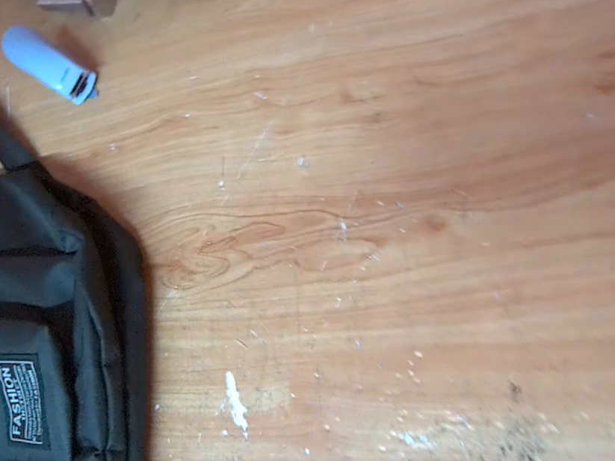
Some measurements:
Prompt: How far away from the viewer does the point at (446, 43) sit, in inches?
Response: Maybe 10.5 inches.

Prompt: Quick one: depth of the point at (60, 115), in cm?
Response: The depth is 35.2 centimetres.

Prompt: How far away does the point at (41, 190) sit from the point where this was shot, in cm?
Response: I'd say 31.0 centimetres.

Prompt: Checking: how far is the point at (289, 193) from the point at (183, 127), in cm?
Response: Close to 8.6 centimetres.

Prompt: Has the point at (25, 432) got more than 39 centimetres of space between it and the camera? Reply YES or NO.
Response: NO

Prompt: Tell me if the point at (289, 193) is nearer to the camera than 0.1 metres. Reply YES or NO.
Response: NO

